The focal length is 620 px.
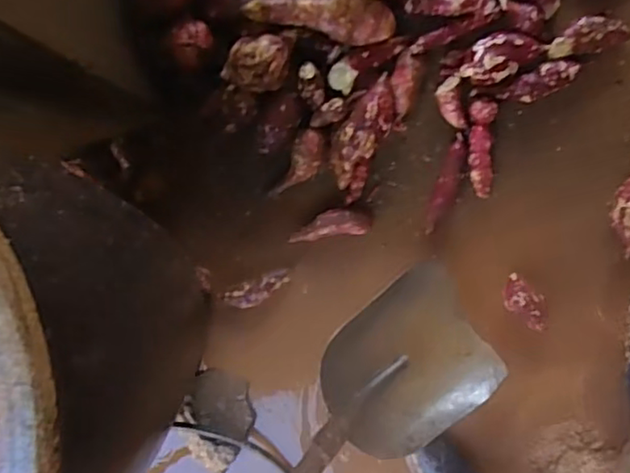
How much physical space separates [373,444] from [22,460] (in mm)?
563

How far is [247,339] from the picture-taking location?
127.0cm

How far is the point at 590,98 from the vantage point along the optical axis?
43.64 inches

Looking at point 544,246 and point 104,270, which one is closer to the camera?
point 104,270

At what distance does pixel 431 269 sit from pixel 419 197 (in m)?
0.156

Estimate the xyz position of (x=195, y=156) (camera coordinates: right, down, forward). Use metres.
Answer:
(-0.238, -0.160, 1.252)

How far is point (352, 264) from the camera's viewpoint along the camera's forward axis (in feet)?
4.063

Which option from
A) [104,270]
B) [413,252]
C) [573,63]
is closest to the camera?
[104,270]

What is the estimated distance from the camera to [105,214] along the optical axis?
0.806 metres

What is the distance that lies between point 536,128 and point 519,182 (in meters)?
0.104

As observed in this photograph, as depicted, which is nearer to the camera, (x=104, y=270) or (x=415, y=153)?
(x=104, y=270)

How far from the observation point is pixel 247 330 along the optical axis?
127.0 centimetres

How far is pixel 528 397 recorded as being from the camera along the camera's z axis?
1.148 meters

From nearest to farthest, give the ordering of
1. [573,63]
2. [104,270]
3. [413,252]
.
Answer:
[104,270]
[573,63]
[413,252]

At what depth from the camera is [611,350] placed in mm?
1118

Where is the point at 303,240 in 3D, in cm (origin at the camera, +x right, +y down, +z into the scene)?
(-2.2, 0.9, 121.2)

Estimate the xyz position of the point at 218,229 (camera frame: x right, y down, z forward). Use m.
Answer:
(-0.201, -0.014, 1.300)

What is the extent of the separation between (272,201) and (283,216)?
0.038 meters

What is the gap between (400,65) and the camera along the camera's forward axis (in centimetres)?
113.5

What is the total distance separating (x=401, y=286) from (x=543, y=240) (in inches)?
11.75

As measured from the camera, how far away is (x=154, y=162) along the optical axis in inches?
50.17

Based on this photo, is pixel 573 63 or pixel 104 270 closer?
pixel 104 270

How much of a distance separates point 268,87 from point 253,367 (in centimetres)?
55.5
